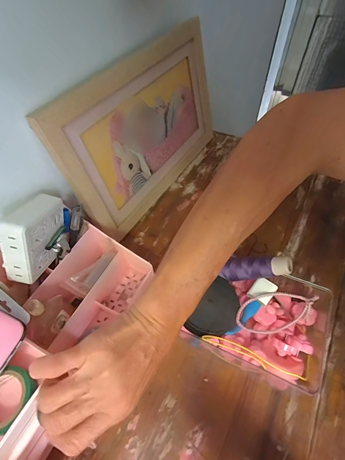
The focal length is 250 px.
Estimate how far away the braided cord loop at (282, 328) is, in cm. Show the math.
Opposite edges: (236, 323), (318, 297)
Actual span ≈ 10.8 cm
Span in pixels = sqrt((318 - 236)^2 + (323 - 297)^2) = 86 px
Distance = focal length * actual span / span in pixels = 250 * 10.8 / 86 = 31.4 cm
